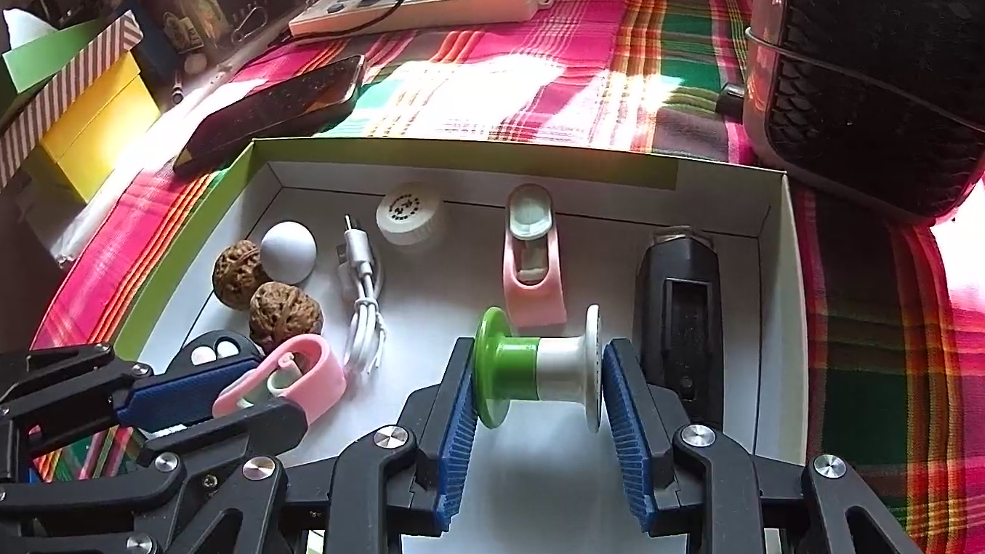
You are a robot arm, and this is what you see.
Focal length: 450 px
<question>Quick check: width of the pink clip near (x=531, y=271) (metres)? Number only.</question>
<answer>0.018</answer>
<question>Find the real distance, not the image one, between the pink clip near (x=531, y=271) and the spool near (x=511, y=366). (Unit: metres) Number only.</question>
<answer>0.041</answer>
